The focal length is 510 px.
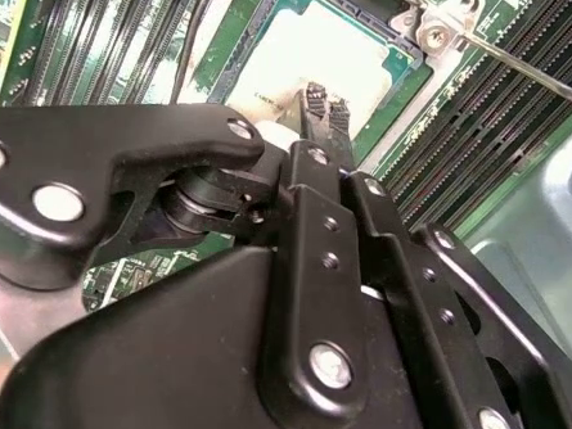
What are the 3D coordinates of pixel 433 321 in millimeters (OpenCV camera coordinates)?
(26, 19, 89)

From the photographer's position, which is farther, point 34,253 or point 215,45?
point 215,45

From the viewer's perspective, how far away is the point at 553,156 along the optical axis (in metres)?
0.186

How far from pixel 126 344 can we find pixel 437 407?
0.047 m

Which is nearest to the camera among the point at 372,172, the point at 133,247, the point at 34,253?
the point at 34,253

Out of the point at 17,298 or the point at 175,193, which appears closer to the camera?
the point at 17,298

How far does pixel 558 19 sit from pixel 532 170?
2.17 inches

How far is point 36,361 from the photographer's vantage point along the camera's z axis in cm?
5.8

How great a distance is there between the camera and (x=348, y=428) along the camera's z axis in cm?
7.0

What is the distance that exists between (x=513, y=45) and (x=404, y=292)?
10.3 centimetres

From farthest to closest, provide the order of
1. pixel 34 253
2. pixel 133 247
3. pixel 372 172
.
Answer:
pixel 372 172 > pixel 133 247 > pixel 34 253

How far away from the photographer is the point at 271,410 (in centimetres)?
6.5

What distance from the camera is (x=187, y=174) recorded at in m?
0.112

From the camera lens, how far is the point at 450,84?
168 millimetres

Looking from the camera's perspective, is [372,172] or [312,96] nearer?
[312,96]

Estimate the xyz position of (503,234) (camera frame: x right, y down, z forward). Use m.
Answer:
(0.081, 0.007, 0.192)

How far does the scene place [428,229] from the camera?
131 mm

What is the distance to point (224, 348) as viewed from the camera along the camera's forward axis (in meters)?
0.071

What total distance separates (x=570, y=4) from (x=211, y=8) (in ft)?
0.349

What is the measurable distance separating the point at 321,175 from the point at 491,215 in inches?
4.07

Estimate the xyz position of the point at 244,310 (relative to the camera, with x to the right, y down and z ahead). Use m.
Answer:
(-0.006, 0.015, 0.079)

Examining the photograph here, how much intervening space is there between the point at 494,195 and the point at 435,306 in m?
0.114

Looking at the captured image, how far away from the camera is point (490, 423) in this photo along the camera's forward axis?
0.074m
